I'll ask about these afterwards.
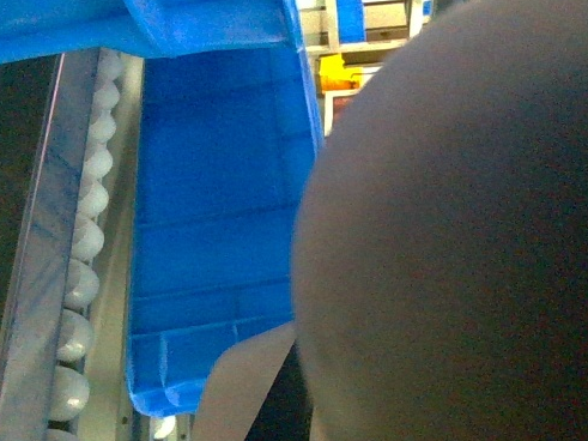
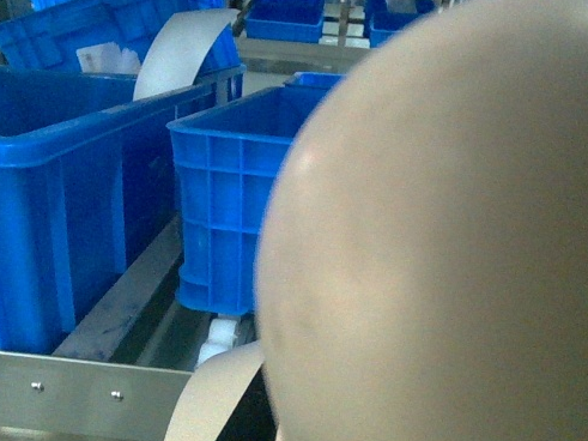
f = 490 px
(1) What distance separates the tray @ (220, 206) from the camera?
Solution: ~39.0 centimetres
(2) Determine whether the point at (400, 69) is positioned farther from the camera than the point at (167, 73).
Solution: no
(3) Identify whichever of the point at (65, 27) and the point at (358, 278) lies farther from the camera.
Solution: the point at (65, 27)
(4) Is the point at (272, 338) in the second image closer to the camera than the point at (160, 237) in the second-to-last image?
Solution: yes
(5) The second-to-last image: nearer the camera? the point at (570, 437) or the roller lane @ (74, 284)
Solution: the point at (570, 437)
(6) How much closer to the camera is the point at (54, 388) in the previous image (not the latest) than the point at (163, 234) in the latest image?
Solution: 27.0 centimetres
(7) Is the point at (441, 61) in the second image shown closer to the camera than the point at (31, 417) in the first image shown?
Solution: yes
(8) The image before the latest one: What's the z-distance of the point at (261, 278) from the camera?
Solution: ~33.7 centimetres
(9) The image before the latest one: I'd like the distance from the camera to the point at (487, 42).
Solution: ~5.4 centimetres
